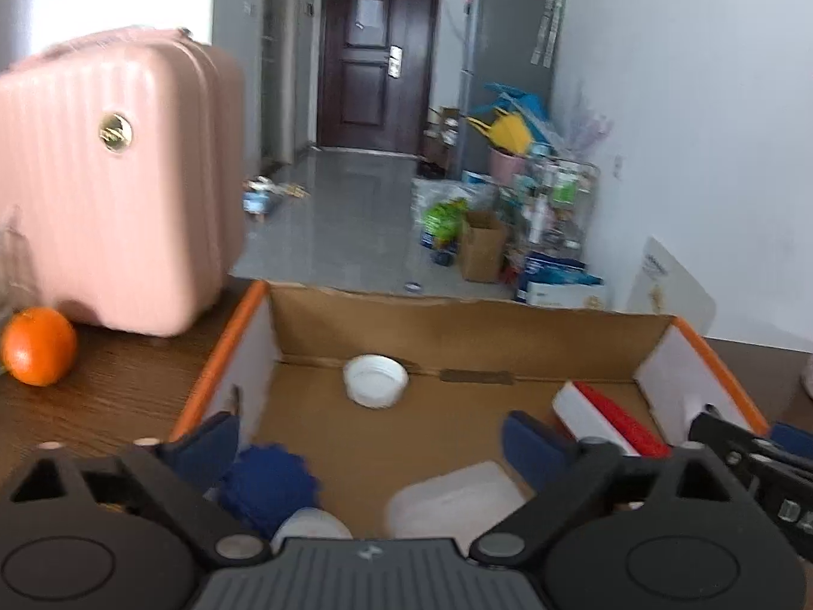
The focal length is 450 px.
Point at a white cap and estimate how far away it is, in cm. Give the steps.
Pixel: (376, 381)
Endpoints: (344, 381), (408, 381)
Apparent size = 408 - 344 = 64 px
Physical size ≈ 4.4 cm
Depth = focal length × physical size / apparent size = 450 × 4.4 / 64 = 30.9 cm
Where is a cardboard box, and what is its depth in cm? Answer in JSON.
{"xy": [261, 327], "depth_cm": 28.9}
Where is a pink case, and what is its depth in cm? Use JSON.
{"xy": [88, 183], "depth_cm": 26.4}
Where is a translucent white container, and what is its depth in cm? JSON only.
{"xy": [452, 500], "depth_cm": 19.0}
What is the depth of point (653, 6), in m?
1.053
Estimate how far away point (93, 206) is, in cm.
27.3
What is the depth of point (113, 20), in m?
1.977
